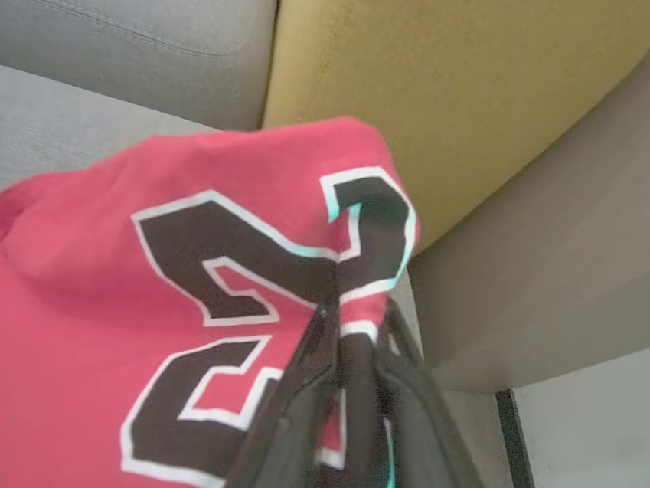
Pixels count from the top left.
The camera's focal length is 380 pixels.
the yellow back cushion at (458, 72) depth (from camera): 0.336 meters
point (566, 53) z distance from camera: 0.318 meters
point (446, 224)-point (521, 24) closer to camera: point (521, 24)
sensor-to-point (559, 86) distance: 0.341 meters
